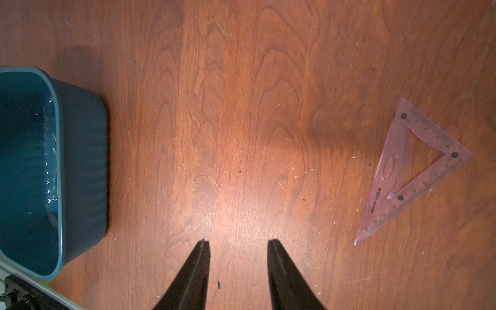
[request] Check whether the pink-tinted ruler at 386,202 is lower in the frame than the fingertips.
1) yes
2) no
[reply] 2
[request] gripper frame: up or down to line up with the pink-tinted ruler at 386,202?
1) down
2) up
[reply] 1
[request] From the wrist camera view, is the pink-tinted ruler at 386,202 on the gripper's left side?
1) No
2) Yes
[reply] 1
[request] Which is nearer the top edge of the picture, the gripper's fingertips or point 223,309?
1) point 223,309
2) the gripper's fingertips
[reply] 2
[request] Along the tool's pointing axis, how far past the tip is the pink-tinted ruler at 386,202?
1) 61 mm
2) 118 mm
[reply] 1
